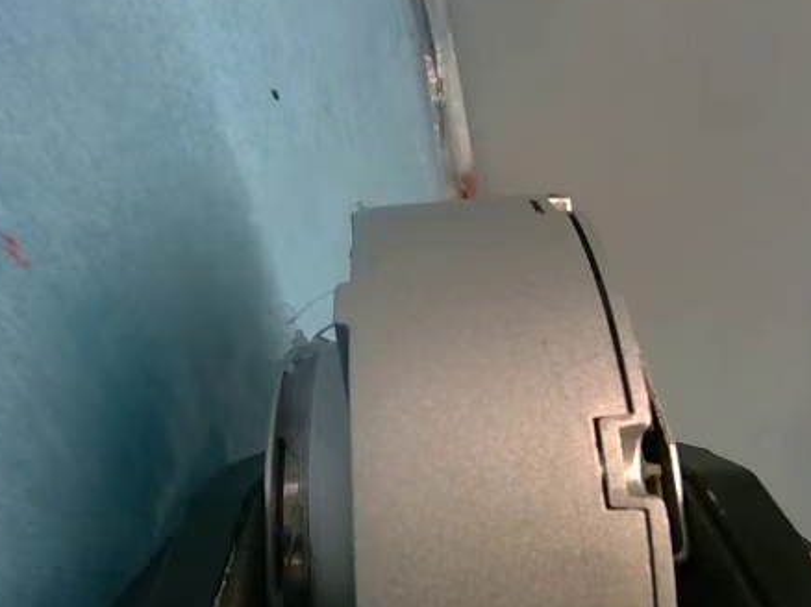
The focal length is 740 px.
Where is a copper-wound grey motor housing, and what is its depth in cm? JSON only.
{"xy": [474, 478], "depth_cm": 6.8}
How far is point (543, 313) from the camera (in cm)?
7.6
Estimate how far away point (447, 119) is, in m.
0.444
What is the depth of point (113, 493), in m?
0.092
